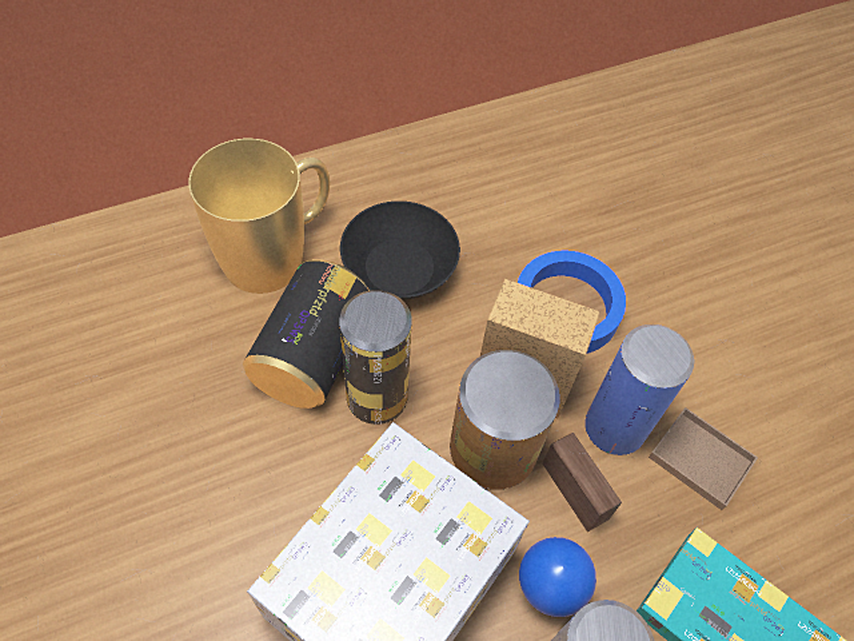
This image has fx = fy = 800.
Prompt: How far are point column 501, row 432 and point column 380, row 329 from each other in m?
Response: 0.113 m

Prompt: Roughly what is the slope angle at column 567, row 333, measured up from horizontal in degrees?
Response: 0 deg

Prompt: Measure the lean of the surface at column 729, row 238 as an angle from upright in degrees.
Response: 90 deg

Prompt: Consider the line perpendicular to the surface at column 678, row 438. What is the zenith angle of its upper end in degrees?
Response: 0 deg

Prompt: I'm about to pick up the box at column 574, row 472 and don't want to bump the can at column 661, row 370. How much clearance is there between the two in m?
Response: 0.026 m

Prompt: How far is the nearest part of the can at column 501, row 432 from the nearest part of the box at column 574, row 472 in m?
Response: 0.006 m

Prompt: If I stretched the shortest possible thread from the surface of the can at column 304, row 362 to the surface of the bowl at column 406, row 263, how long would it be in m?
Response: 0.005 m

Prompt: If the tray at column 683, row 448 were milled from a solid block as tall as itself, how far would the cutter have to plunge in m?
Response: 0.010 m

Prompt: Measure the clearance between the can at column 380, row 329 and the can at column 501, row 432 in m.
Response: 0.046 m

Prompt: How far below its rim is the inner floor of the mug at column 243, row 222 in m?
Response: 0.111 m

